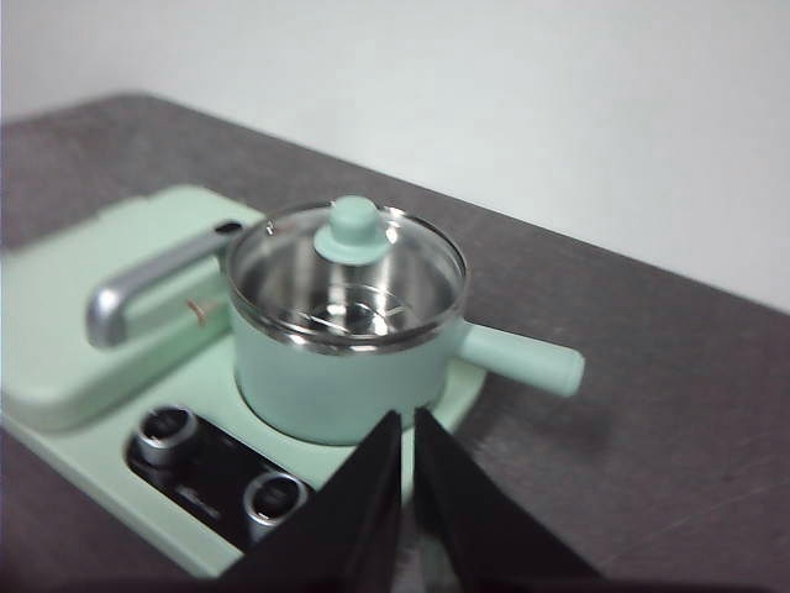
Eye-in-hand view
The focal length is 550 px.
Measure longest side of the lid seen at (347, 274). 6.0 in.
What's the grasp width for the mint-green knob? 1.7 in.
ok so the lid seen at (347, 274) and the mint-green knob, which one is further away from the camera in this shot The lid.
